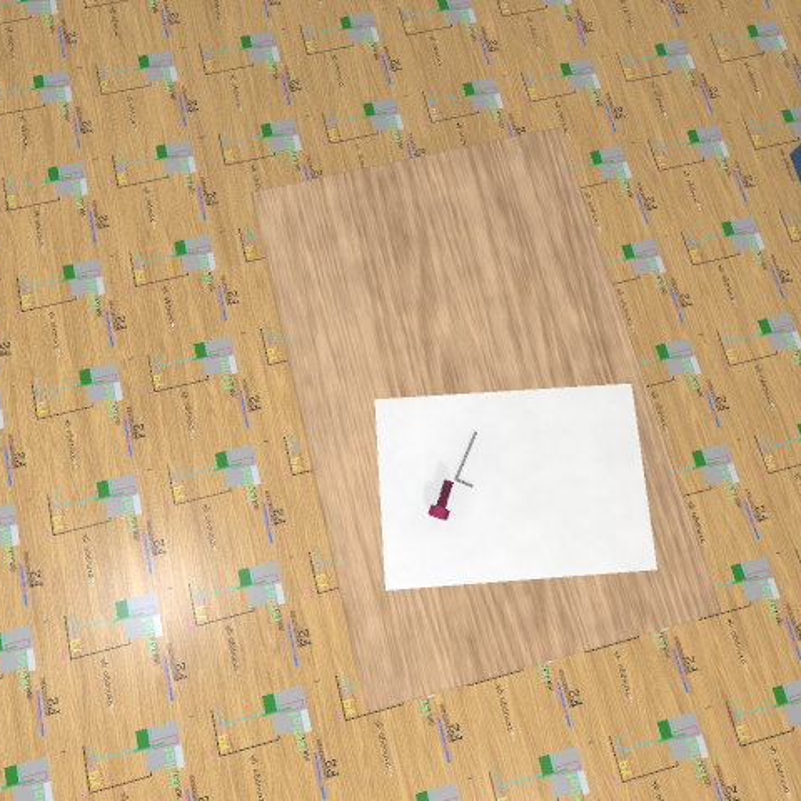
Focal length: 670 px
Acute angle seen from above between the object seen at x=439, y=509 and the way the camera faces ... 20°
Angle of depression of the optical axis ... 78°
